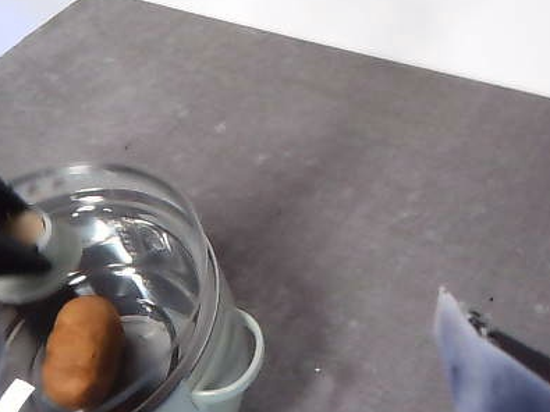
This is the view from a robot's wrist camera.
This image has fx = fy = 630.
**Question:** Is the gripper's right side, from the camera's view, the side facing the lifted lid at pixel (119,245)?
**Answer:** no

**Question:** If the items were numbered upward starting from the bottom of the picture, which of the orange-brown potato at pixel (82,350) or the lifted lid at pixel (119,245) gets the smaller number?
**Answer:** the orange-brown potato

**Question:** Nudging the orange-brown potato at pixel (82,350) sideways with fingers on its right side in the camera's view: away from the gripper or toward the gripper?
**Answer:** away from the gripper

